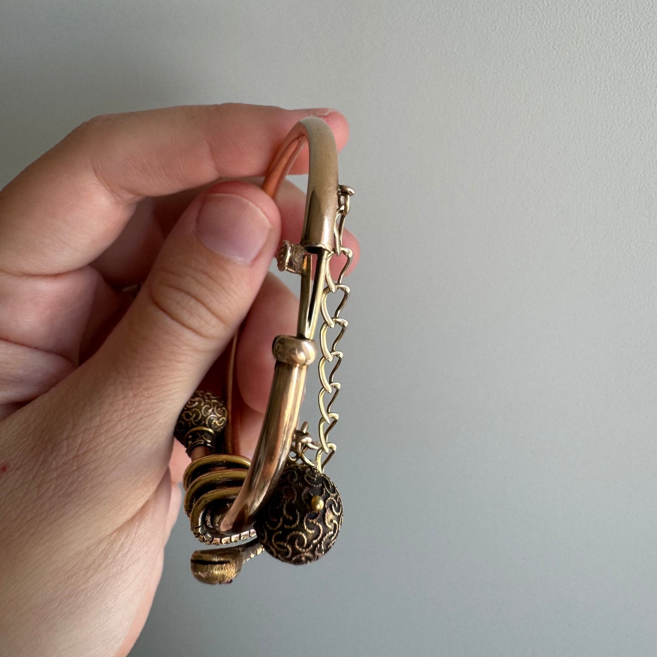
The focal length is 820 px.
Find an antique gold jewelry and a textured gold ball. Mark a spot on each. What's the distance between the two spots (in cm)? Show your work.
Antique gold jewelry: at (283, 448), depth ≈ 13.6 cm
Textured gold ball: at (301, 516), depth ≈ 13.6 cm
Difference across the image ≈ 1.2 cm
Depth difference = 13.6 - 13.6 = 0.0 cm
Total distance = sqrt(difference across the image^2 + depth difference^2) = sqrt(1.2^2 + 0.0^2) = 1.2 cm
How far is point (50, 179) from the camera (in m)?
0.170
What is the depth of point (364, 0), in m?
0.173
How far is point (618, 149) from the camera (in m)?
0.179
